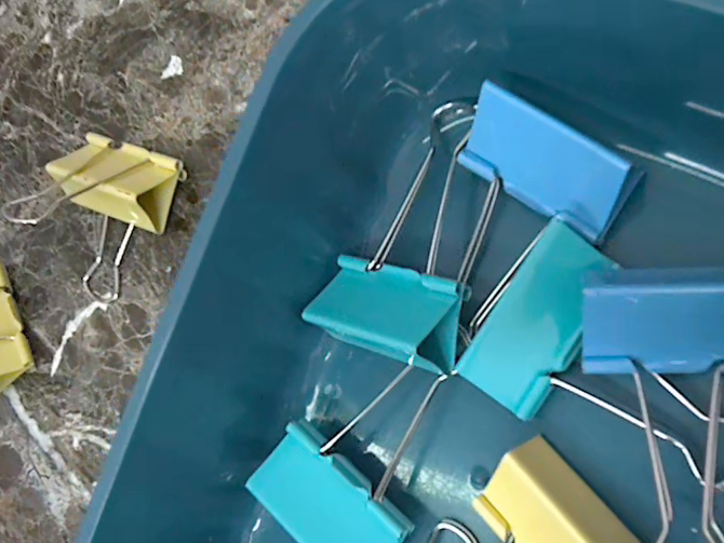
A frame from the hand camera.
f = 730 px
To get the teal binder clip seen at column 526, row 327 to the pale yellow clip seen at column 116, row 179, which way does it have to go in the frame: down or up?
up
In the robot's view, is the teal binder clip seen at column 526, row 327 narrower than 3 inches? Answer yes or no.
Yes
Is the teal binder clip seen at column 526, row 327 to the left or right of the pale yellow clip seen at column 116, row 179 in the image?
right
